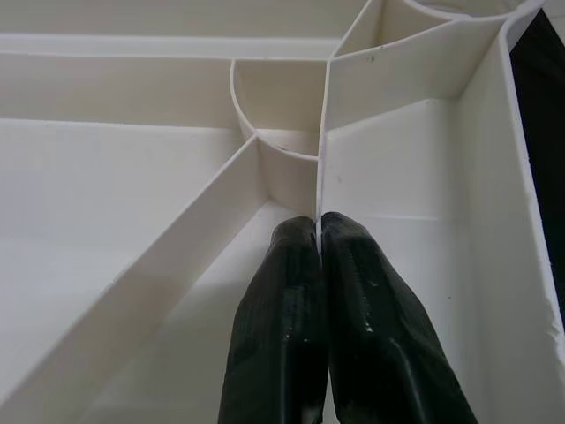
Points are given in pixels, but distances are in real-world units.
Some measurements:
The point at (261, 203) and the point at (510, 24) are 103 mm apart.
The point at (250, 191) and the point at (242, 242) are 18 mm apart.
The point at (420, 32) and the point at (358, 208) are 69 mm apart.
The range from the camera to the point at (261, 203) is 132 mm.
